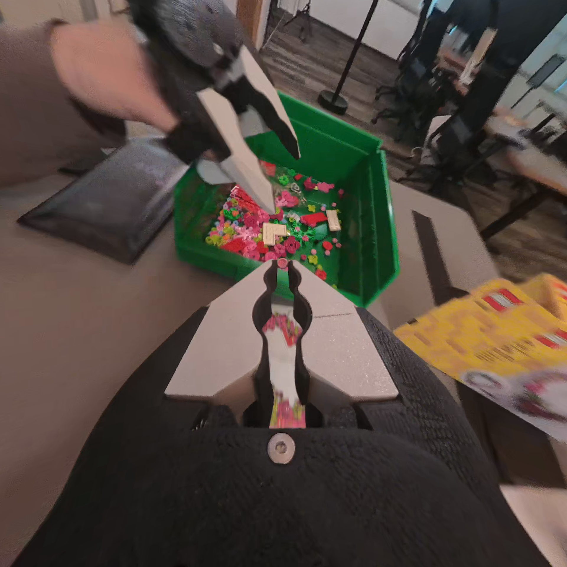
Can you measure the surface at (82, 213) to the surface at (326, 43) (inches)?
235.6

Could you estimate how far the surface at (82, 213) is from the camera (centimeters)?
25.4

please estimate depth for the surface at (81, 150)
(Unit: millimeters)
196

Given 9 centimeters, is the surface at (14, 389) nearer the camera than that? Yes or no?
No

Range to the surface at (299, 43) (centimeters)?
379.2

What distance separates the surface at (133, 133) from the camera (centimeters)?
36.0

